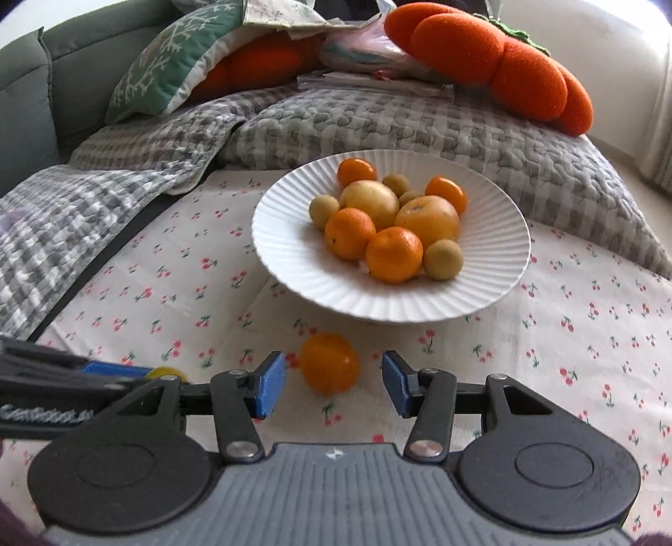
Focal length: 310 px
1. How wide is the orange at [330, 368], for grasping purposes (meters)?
About 0.034 m.
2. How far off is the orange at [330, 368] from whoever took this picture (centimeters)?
That's 16.5 cm.
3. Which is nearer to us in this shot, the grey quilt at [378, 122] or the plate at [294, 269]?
The plate, I think.
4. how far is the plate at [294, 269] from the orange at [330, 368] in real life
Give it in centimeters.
6.8 cm or so.
